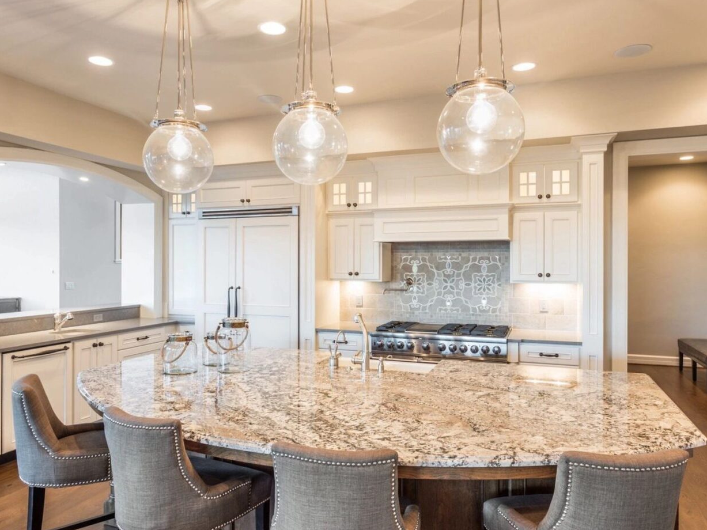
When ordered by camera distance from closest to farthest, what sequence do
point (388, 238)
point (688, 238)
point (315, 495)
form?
1. point (315, 495)
2. point (388, 238)
3. point (688, 238)

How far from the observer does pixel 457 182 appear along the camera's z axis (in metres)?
4.43

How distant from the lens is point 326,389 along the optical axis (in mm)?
2317

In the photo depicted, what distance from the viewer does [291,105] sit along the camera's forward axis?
92.2 inches

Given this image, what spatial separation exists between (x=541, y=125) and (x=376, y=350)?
234 cm

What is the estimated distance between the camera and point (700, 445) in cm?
159

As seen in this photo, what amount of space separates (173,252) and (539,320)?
12.8 feet

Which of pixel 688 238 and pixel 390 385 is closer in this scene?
pixel 390 385

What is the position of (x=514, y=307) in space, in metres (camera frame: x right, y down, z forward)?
(1.51, 0.40, 4.71)

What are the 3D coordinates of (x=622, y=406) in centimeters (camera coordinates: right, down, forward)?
(108, 57, 201)

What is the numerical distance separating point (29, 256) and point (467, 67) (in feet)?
28.0

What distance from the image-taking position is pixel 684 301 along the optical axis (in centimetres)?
691

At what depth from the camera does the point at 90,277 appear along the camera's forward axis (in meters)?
9.25

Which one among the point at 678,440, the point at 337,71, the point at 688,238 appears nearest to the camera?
the point at 678,440

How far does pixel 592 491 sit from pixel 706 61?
3473mm

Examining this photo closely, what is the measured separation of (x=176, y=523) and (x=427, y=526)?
0.90 metres

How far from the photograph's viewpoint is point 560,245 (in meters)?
4.20

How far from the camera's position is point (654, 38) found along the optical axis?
310cm

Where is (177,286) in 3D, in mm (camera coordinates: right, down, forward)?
(-1946, 237, 5573)

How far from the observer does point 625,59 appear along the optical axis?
3.43 meters

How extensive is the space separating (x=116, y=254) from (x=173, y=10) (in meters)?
7.76

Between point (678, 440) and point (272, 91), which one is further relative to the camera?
point (272, 91)

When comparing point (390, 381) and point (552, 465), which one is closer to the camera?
point (552, 465)
